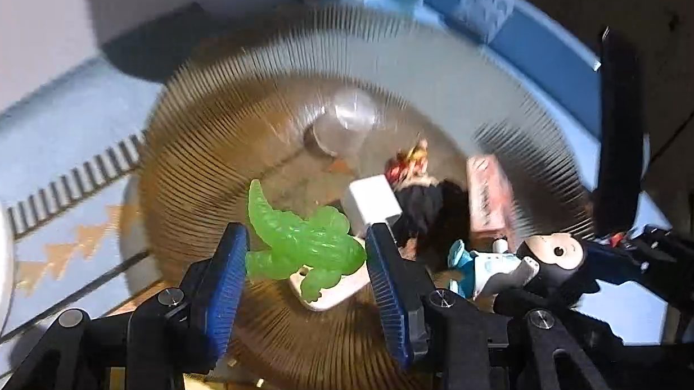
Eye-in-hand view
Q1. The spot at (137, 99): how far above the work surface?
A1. About 0 mm.

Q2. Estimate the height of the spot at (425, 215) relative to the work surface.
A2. About 30 mm.

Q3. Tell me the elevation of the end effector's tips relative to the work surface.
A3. About 80 mm.

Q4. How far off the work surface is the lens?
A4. About 203 mm.

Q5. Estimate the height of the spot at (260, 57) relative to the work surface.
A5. About 51 mm.

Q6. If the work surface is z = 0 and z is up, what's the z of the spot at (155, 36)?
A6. About 22 mm.

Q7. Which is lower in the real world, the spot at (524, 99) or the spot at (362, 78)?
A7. The spot at (362, 78).

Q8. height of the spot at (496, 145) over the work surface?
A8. About 25 mm.

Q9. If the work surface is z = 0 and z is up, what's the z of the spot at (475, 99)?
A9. About 41 mm.

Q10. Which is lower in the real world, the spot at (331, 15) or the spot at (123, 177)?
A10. The spot at (123, 177).

